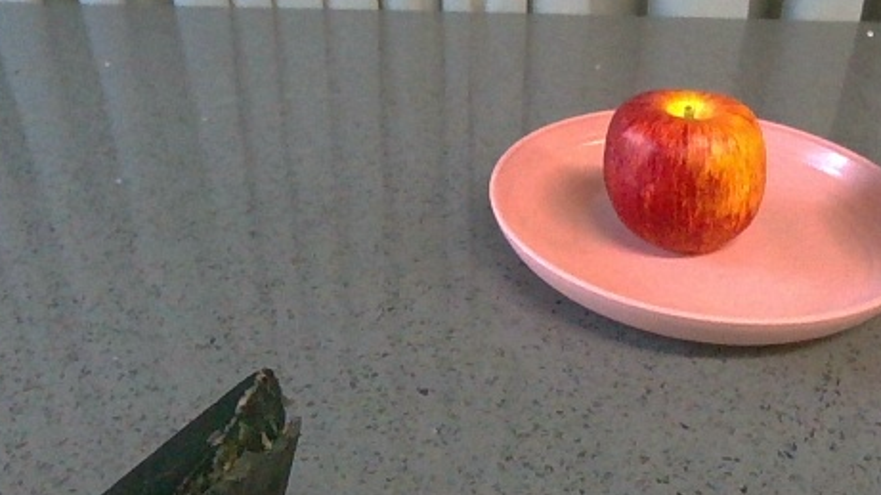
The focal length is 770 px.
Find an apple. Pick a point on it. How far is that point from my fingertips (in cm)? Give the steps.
Where the fingertips would meet: pixel (588, 379), depth ≈ 10.2 cm
Apple: pixel (687, 171), depth ≈ 31.0 cm
Forward = object depth - fingertip depth = 31.0 - 10.2 = 20.8 cm
Right of the fingertips ≈ 5.8 cm
Down from the fingertips ≈ -4.1 cm
Total distance = √(forward² + right² + down²) = √(20.8² + 5.8² + (-4.1)²) = 22.0 cm
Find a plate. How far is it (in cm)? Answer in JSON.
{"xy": [830, 264], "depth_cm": 33.5}
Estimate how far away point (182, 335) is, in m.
0.295
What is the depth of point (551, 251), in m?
0.338
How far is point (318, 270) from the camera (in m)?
0.336
